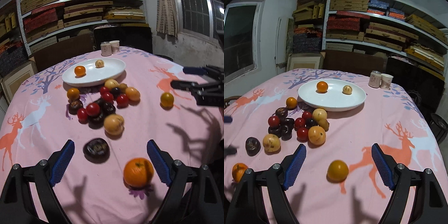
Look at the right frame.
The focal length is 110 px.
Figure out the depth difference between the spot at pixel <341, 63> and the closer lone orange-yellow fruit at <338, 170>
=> roughly 124.2cm
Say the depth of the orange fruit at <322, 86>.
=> roughly 41.5cm
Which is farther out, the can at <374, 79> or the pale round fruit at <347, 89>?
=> the can
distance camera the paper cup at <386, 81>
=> roughly 53.5cm
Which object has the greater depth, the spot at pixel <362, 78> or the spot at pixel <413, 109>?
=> the spot at pixel <362, 78>
